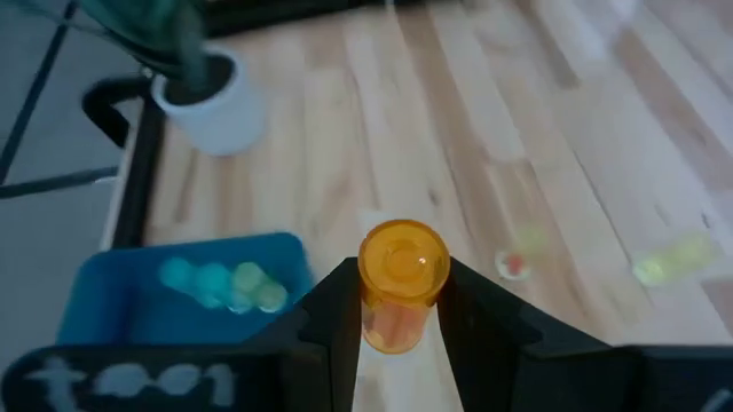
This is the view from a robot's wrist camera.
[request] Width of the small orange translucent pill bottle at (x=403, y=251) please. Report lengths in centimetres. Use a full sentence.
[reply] The true width of the small orange translucent pill bottle at (x=403, y=251) is 1.9 centimetres.
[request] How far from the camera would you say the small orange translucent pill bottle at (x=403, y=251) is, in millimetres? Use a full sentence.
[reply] The camera is separated from the small orange translucent pill bottle at (x=403, y=251) by 93 millimetres.
